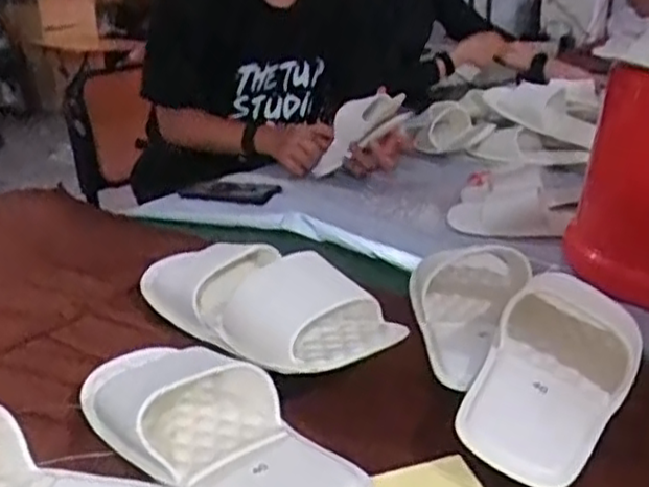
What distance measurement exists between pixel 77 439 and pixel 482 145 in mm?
1104

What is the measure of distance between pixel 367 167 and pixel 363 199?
0.449 feet

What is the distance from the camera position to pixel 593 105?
4.961 feet

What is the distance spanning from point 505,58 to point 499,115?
0.59 m

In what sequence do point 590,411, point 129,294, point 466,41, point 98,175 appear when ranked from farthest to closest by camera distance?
point 466,41, point 98,175, point 129,294, point 590,411

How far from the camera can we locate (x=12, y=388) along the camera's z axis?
0.55 meters

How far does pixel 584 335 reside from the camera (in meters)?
0.55

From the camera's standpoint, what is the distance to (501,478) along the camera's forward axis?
42.8 cm

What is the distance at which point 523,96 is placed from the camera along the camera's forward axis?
143.0cm

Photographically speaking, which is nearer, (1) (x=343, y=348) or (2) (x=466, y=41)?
(1) (x=343, y=348)

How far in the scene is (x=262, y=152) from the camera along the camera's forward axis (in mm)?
1465

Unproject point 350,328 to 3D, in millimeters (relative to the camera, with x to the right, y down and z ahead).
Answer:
(20, 64, 563)

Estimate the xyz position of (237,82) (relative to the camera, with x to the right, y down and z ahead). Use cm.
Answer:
(-17.8, -33.2, 154.4)

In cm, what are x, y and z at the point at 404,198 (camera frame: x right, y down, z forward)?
(12.4, -7.0, 114.7)

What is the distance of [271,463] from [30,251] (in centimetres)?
44.8

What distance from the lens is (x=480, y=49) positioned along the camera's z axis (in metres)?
2.00

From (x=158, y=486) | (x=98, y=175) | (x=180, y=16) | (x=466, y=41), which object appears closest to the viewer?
(x=158, y=486)

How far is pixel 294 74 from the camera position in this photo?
1.58 meters

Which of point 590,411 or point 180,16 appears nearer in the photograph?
point 590,411

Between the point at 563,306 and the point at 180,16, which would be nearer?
the point at 563,306

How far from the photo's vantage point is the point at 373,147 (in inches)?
48.95

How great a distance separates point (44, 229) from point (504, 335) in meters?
0.53

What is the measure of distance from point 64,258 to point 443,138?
92.9 centimetres
